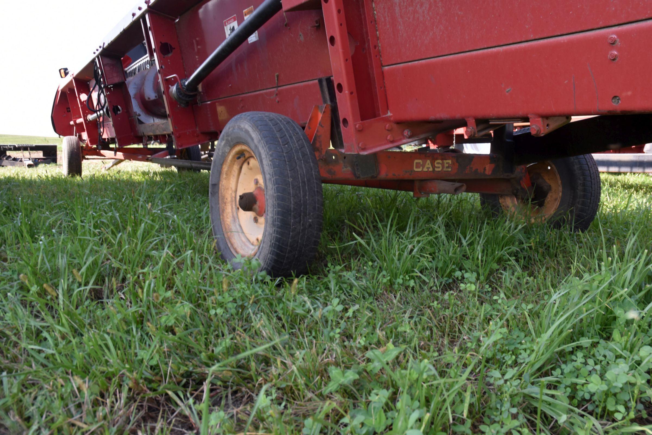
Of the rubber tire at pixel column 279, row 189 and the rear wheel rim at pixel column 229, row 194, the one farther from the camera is the rear wheel rim.
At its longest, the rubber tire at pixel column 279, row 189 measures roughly 1.9 feet.
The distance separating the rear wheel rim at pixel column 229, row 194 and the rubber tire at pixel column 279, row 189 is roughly 1.5 feet.
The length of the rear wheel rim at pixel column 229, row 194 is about 1.5 feet.
